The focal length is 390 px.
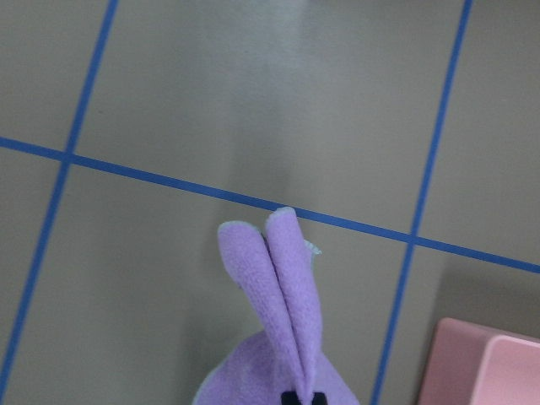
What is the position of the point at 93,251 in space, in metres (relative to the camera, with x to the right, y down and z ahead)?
(-0.191, 0.053, 0.418)

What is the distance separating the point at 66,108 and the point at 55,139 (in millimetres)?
36

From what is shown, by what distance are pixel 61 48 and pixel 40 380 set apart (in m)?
0.35

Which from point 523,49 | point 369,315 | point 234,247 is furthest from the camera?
point 523,49

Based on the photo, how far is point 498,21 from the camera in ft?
1.58

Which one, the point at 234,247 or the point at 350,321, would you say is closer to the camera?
the point at 234,247

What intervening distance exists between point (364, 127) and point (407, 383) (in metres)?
0.31

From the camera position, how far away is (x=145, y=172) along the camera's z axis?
426 millimetres

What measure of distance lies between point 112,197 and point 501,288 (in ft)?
1.54

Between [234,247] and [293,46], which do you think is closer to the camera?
[234,247]

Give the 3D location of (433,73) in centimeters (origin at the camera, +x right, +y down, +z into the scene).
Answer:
(19.6, -15.4, 47.0)

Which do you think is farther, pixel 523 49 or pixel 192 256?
pixel 523 49

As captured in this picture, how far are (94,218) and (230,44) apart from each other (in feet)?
0.80

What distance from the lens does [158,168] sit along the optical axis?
42.8 centimetres

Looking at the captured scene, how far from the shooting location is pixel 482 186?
475mm

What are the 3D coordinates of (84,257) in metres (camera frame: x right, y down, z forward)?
(-0.199, 0.060, 0.417)

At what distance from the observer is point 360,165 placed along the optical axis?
1.496ft

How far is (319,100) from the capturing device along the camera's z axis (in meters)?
0.45

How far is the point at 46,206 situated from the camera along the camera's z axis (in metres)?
0.41

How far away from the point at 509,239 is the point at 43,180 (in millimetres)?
542

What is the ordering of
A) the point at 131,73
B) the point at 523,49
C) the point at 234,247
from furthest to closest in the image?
the point at 523,49 → the point at 131,73 → the point at 234,247

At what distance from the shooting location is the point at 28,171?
412 mm

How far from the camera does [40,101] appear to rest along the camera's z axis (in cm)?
41.5
